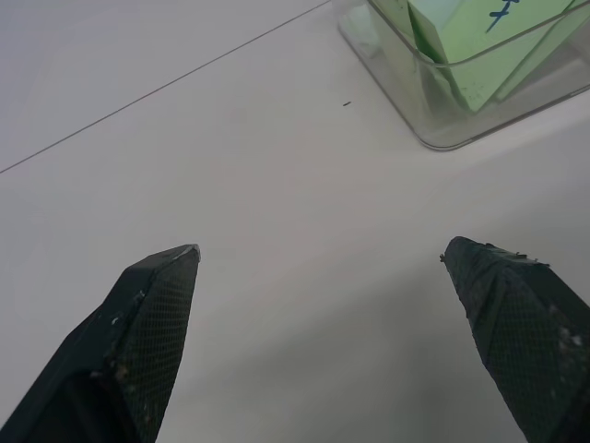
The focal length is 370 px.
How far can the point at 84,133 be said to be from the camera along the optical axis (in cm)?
28.4

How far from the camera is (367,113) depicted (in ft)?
0.688

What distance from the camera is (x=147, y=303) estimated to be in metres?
0.068

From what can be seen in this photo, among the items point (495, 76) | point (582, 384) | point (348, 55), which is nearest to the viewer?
point (582, 384)

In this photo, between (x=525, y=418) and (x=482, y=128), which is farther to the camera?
(x=482, y=128)

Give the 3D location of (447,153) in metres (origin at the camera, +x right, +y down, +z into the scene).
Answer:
(0.078, -0.036, 0.183)

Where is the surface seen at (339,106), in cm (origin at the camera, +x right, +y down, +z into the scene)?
(2.7, -7.1, 21.8)

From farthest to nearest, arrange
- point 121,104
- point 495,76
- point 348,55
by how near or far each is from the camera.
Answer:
point 121,104
point 348,55
point 495,76

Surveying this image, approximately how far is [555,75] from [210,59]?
230 millimetres

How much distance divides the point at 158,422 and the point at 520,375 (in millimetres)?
73

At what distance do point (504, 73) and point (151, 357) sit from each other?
186mm

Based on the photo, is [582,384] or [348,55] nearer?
[582,384]

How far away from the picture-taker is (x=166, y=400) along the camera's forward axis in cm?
7.5

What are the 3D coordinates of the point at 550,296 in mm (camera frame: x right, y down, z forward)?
(47, 13, 66)

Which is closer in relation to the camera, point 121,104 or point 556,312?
point 556,312

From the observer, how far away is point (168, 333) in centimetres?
7.7

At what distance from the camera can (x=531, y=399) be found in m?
0.067

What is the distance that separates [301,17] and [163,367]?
0.276 meters

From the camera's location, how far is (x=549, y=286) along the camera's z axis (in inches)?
2.68

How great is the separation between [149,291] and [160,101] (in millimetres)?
242

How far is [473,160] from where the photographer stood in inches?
6.99

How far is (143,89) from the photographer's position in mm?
293

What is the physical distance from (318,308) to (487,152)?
0.114 meters
